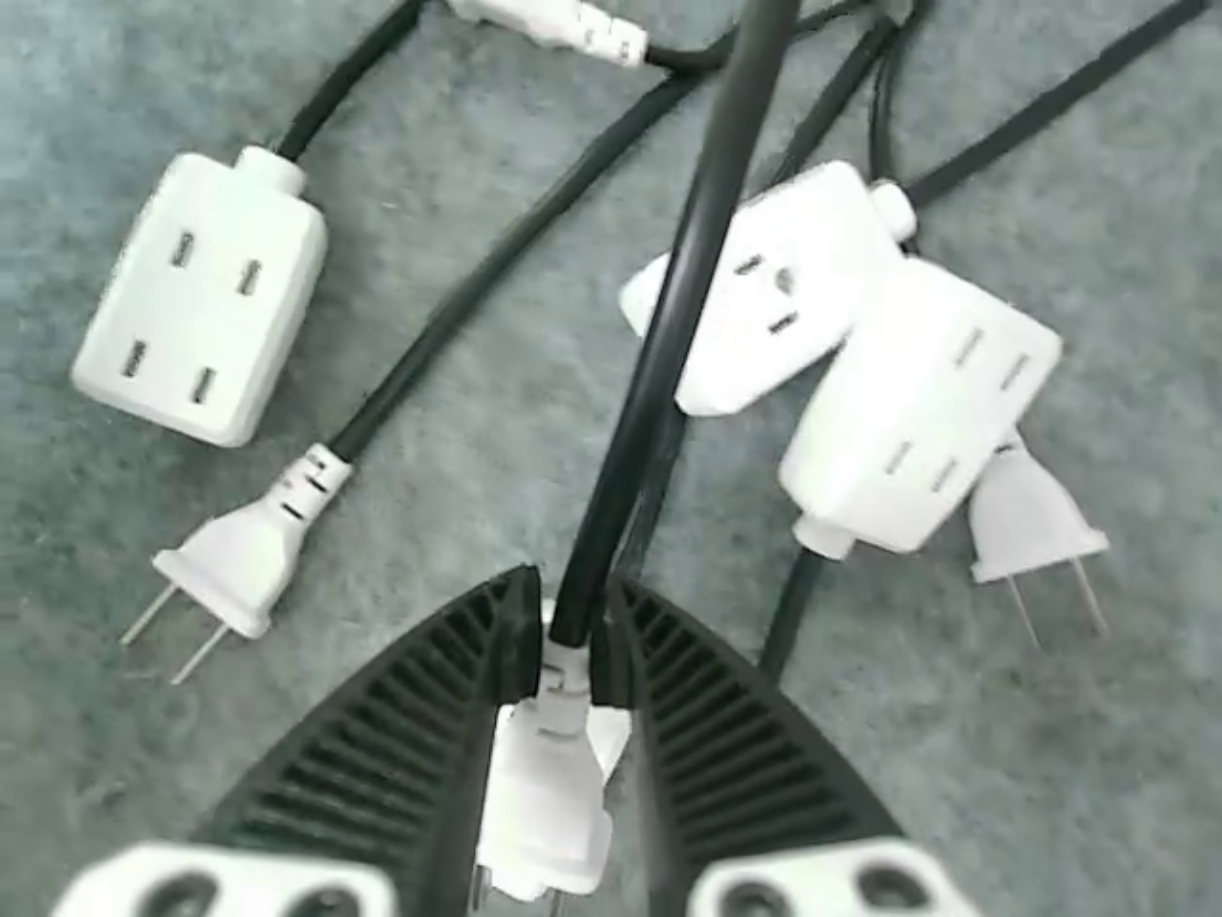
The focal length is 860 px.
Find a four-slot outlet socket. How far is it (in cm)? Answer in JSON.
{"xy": [197, 295], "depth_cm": 16.0}
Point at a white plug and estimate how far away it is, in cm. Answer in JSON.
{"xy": [545, 805], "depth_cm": 13.0}
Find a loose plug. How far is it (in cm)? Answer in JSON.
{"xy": [239, 562], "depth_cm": 16.8}
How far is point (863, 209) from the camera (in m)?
0.16
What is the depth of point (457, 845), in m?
0.09
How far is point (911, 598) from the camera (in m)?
0.18
